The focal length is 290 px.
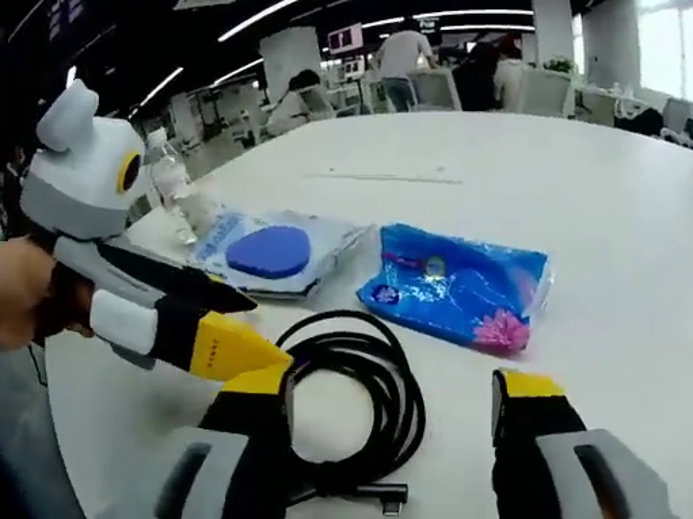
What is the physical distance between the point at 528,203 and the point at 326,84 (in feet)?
10.353

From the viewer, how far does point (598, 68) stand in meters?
2.562

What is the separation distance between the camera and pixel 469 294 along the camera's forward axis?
187 millimetres

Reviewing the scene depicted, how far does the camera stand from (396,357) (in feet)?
0.557

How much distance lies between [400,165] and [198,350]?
0.420 metres

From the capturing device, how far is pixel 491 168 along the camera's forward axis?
0.382 meters

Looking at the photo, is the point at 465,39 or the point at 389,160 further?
the point at 465,39

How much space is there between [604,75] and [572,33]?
976 mm

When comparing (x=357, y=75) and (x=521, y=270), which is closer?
(x=521, y=270)

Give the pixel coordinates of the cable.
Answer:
[350,397]

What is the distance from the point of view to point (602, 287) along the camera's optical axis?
16.2 cm

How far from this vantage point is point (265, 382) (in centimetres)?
9.6

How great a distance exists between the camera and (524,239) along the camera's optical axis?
0.778ft

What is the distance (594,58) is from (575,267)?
5812mm

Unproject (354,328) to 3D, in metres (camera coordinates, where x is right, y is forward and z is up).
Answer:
(0.005, 0.206, -0.051)

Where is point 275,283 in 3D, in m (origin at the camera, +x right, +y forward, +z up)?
(-0.064, 0.253, -0.022)

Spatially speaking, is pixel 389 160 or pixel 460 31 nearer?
pixel 389 160

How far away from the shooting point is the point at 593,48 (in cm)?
247.2
